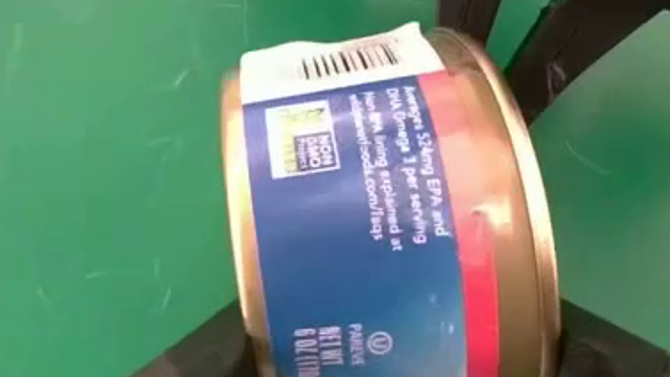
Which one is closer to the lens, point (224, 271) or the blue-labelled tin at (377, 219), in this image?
blue-labelled tin at (377, 219)
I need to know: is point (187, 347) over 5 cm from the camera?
Yes.
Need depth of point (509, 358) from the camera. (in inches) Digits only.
3.3
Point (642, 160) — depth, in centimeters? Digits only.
17.2
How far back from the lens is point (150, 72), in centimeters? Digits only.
17.4
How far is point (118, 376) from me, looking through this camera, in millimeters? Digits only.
155
